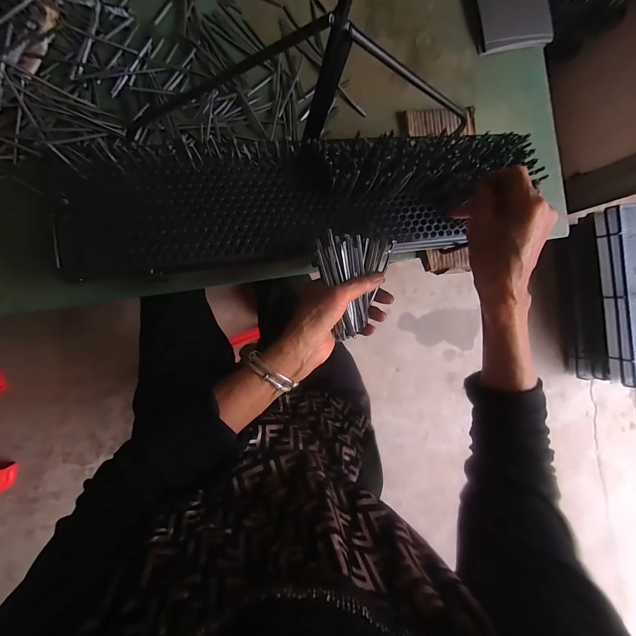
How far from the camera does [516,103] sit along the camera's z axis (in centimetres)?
51.7

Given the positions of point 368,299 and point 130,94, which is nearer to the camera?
point 368,299

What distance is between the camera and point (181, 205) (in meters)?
0.338

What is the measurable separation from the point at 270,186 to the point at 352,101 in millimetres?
237

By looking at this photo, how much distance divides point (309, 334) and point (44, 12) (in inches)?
20.98

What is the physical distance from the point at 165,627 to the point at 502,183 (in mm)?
423

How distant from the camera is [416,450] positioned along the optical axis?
1184mm

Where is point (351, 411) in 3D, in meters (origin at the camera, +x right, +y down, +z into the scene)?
(0.047, 0.139, 0.454)

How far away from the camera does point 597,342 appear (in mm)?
1165

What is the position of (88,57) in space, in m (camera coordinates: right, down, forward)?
(-0.313, -0.355, 0.385)

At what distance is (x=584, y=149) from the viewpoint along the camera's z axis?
114.2cm

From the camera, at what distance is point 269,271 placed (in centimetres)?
43.9

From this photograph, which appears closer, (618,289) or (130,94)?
(130,94)

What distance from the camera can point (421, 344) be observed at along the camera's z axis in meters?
1.156

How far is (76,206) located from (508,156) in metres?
0.521

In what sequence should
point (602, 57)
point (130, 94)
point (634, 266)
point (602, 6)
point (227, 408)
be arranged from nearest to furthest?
point (227, 408) → point (130, 94) → point (602, 6) → point (602, 57) → point (634, 266)

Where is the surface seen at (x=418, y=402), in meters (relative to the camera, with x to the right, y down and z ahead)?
(0.375, 0.319, 1.161)

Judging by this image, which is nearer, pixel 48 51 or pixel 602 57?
pixel 48 51

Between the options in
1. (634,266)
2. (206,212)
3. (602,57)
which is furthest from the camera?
(634,266)

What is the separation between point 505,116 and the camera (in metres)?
0.509

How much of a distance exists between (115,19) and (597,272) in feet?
5.009

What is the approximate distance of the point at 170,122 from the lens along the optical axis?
40.4cm

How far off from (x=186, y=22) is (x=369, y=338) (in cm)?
91.8
